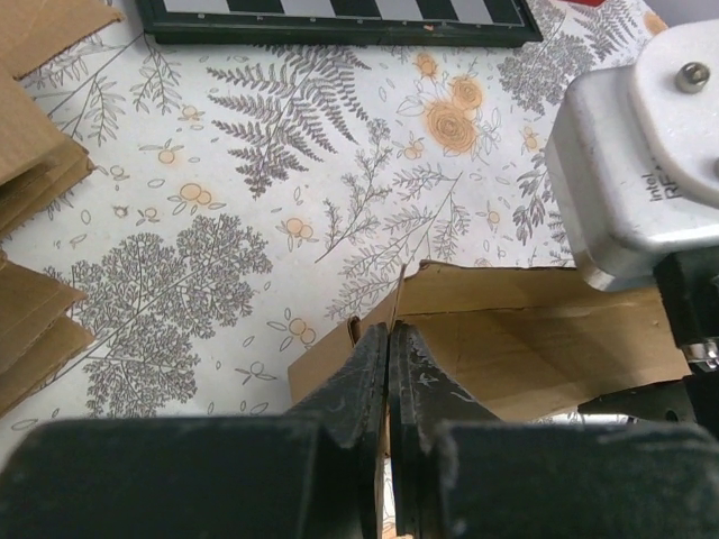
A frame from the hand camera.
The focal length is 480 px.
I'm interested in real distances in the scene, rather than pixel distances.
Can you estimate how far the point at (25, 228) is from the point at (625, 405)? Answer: Just about 28.5 cm.
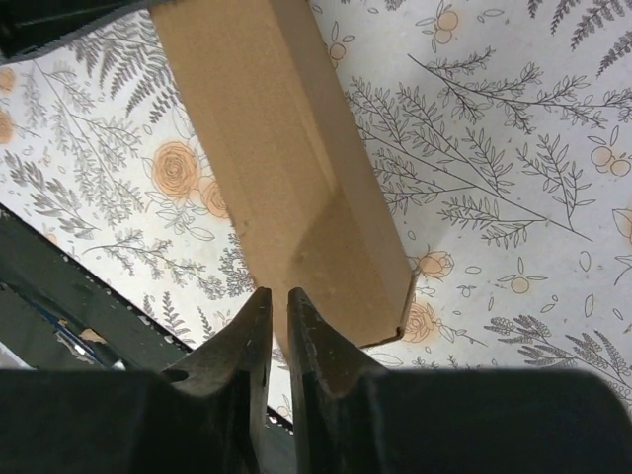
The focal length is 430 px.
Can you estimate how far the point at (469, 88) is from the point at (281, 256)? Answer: Just about 14.4 cm.
